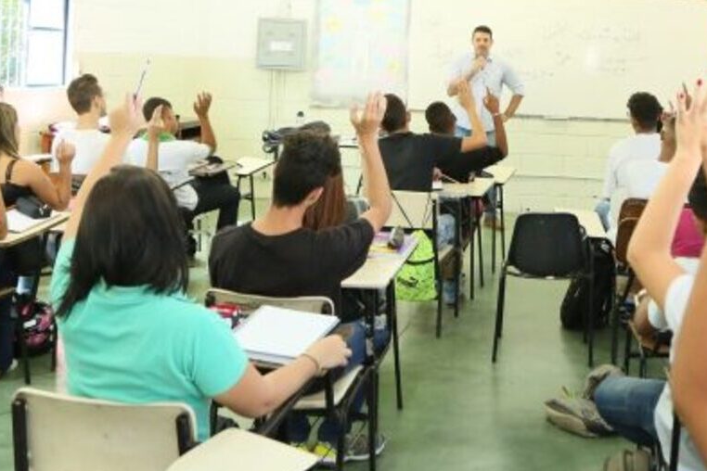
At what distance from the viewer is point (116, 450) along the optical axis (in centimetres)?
189

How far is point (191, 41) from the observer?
8.92m

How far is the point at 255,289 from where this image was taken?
9.63ft

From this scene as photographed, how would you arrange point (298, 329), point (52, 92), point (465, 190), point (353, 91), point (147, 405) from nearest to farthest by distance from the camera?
1. point (147, 405)
2. point (298, 329)
3. point (465, 190)
4. point (52, 92)
5. point (353, 91)

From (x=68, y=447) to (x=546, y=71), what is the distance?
7252 mm

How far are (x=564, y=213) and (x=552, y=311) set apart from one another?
1.21 meters

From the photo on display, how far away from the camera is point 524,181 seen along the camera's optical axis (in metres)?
8.78

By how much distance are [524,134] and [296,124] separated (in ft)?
7.04

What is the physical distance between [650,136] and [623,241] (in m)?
1.17

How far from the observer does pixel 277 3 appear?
889 cm

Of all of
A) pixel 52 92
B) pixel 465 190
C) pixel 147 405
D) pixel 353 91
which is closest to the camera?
pixel 147 405

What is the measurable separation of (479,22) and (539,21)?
0.53 metres

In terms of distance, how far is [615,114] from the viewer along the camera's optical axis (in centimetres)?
849

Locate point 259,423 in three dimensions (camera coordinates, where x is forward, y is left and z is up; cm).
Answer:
(224, 22, -44)

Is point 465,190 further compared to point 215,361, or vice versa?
point 465,190

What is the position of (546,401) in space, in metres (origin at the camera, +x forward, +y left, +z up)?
(4.02, -0.81, -0.70)

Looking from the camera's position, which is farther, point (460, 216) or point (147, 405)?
point (460, 216)

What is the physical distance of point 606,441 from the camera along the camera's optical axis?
12.1ft

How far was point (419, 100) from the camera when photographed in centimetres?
875

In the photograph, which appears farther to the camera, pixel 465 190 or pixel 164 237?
pixel 465 190

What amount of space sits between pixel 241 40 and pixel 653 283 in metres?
7.58

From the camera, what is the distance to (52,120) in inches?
294

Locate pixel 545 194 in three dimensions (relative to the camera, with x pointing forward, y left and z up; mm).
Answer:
(8775, -1772, 382)
